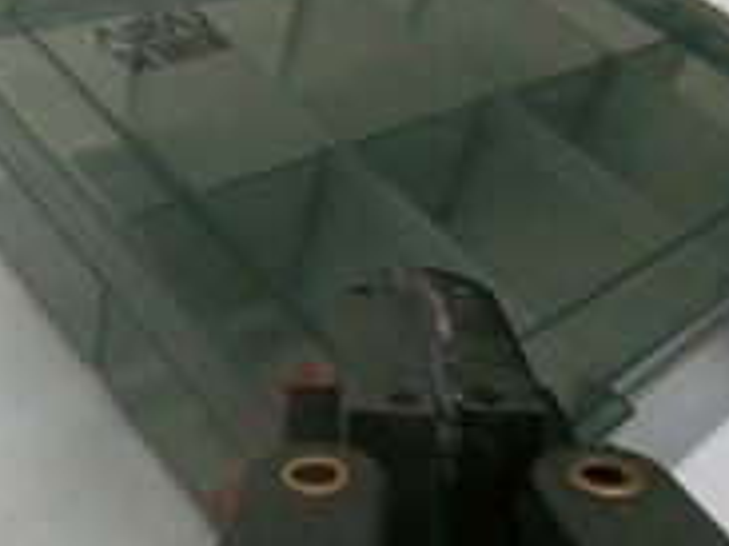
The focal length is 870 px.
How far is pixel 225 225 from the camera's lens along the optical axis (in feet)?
0.50

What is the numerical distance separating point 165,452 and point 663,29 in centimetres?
19.2

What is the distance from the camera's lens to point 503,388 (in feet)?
0.27

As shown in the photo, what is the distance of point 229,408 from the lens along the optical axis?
11.2 cm

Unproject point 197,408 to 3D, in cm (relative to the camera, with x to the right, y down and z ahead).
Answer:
(-2.7, 2.2, 13.8)

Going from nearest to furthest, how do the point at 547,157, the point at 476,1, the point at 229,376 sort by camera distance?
the point at 229,376
the point at 547,157
the point at 476,1

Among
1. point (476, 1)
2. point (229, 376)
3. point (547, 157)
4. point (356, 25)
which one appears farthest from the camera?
point (476, 1)

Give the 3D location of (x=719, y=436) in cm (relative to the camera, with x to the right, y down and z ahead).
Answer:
(8.1, 3.8, 20.0)

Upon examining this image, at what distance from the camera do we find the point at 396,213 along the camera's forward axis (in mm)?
162

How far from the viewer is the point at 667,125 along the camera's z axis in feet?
0.74

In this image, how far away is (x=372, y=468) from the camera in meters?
0.07

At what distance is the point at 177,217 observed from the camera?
14.7cm

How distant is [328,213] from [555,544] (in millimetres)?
103

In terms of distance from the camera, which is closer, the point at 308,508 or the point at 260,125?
the point at 308,508

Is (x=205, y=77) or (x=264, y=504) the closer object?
(x=264, y=504)

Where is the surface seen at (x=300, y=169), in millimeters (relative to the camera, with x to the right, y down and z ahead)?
(-12, -19, 166)

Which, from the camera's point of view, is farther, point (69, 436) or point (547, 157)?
point (547, 157)

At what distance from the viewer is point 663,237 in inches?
7.14

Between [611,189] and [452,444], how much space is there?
0.376 feet

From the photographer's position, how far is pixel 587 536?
0.07 meters

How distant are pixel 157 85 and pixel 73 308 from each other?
4.8cm

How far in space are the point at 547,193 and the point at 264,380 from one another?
3.75 inches
